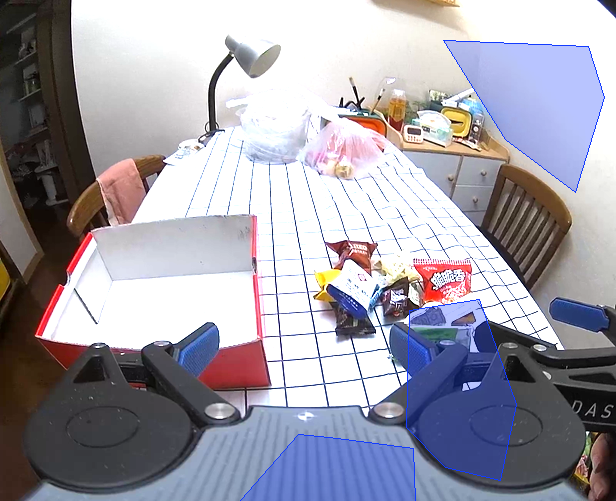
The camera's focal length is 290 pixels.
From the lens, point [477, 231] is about 580 millimeters away.
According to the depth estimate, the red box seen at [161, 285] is 431 millimeters from the camera.
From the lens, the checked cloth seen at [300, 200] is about 648 millimeters away.
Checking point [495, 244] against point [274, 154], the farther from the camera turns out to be point [495, 244].
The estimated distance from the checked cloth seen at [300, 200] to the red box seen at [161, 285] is 358 millimeters.
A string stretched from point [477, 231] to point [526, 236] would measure 626 millimeters.
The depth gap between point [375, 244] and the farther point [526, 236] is 463 millimeters.
